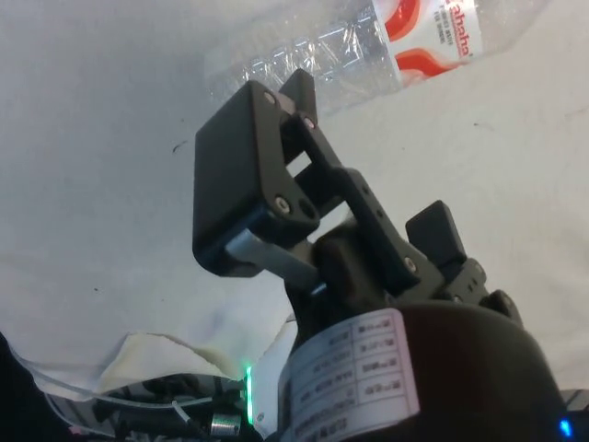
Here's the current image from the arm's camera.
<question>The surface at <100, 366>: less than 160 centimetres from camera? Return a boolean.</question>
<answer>True</answer>
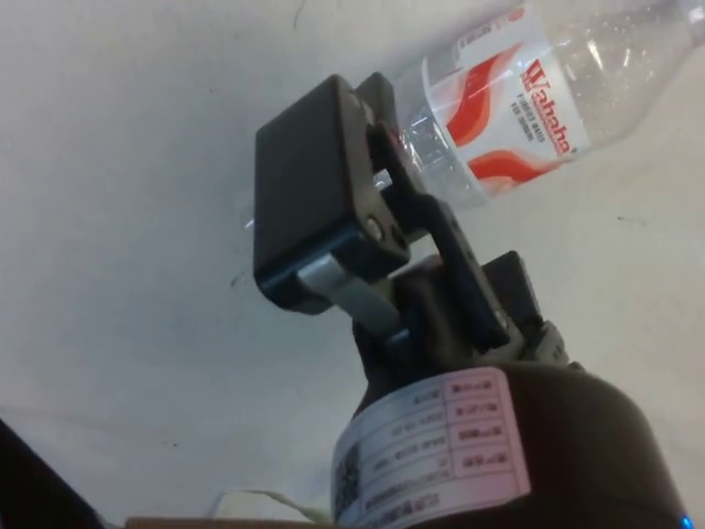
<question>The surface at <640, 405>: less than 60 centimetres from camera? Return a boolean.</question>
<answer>True</answer>
